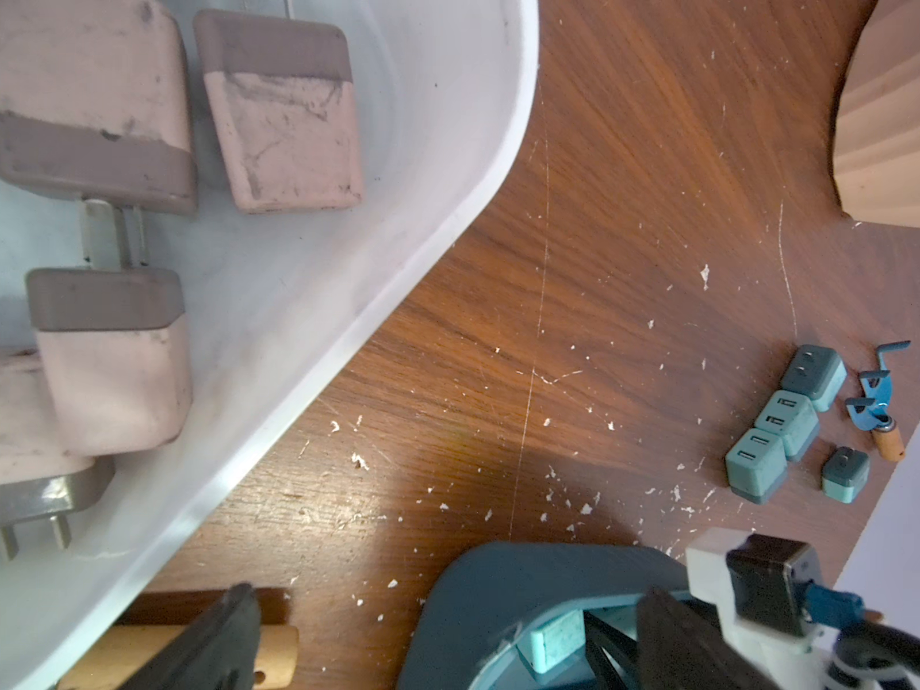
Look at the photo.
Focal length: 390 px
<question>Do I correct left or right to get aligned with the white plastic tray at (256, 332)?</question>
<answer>Left.</answer>
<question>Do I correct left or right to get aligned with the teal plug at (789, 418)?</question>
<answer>Right.</answer>
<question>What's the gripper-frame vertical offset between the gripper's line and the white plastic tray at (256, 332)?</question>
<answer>Up: 1.3 inches.</answer>
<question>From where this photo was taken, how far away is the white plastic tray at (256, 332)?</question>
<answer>Approximately 5.6 inches.</answer>
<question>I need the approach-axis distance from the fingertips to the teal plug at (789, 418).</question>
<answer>Approximately 8.0 inches.</answer>
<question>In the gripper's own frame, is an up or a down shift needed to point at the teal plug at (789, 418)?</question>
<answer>Down.</answer>
